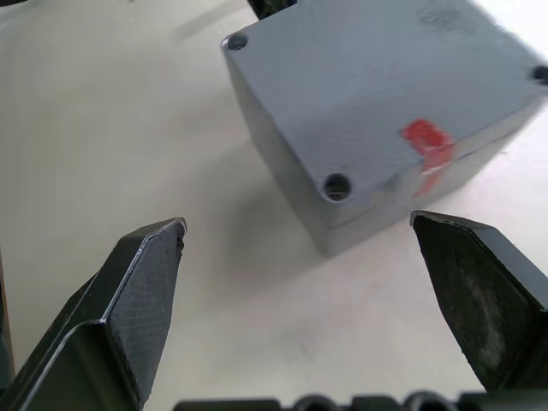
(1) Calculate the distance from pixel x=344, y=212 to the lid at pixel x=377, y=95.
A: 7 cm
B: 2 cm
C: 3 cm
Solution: C
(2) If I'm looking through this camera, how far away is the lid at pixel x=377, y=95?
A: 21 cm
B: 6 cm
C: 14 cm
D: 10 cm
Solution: D
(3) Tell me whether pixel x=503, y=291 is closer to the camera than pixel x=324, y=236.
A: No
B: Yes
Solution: B
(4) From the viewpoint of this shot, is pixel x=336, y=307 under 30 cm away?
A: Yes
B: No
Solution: A
